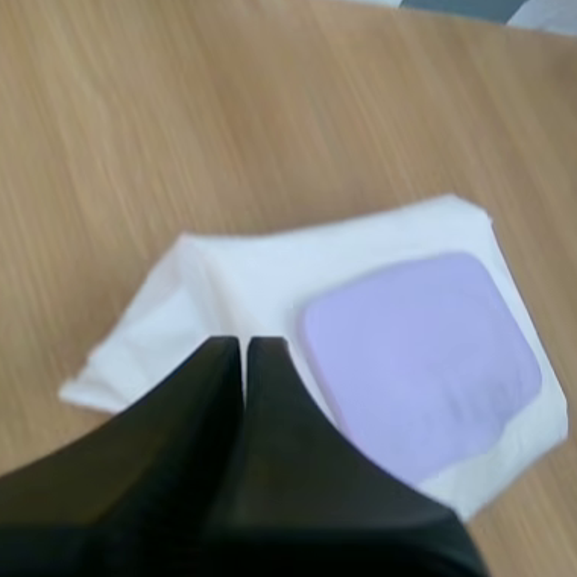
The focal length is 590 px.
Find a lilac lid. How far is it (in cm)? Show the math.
Location: (422, 357)
Opposite edges: (377, 271), (470, 457)
Size in the image = √((470 − 377)² + (457 − 271)²) = 208 px
Actual size ≈ 7.2 cm
Distance from the camera = focal length × actual size ÷ size in the image = 590 × 7.2 ÷ 208 = 20.4 cm
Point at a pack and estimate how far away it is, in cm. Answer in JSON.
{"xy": [219, 298], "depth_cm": 19.7}
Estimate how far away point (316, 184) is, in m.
0.33
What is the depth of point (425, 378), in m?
0.20
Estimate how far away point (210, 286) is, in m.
0.20
